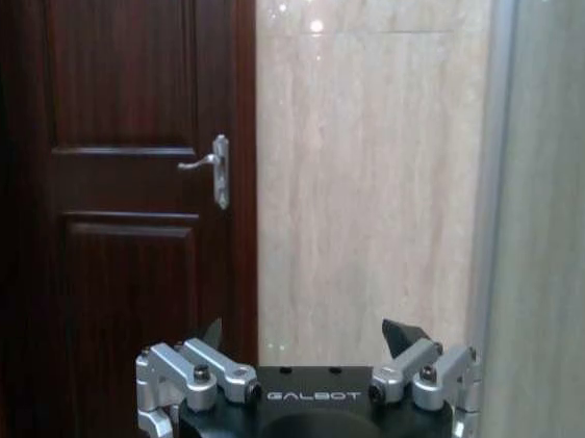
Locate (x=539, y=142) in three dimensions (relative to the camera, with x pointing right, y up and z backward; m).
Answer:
(0.429, 0.100, -0.596)

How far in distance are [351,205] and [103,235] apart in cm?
71.7

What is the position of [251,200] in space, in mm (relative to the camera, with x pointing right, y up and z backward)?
(-97, 34, -802)

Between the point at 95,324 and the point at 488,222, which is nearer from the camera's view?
the point at 488,222

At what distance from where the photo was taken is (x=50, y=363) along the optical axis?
1058 mm

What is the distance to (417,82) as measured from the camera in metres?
0.745

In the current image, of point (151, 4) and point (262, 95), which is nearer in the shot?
point (262, 95)

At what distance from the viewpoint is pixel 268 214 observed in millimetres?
819

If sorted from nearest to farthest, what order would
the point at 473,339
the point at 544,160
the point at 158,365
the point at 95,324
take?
the point at 158,365
the point at 544,160
the point at 473,339
the point at 95,324

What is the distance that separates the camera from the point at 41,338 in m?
1.046

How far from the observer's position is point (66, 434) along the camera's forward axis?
42.89 inches

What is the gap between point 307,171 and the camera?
0.794 meters

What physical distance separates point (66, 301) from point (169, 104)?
1.855 feet

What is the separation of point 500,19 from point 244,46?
53.4 cm

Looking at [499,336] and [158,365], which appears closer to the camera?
[158,365]

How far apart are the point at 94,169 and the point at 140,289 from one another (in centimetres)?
29.1

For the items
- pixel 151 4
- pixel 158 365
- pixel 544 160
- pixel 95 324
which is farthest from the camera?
pixel 95 324

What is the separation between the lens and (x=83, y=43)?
91.3 cm

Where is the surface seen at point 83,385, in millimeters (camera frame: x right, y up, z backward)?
(-663, -396, -1060)

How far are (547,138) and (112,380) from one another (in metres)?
1.195

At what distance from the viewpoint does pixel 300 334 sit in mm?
850

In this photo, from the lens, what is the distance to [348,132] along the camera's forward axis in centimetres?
77.3

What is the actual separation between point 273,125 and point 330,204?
19.2cm
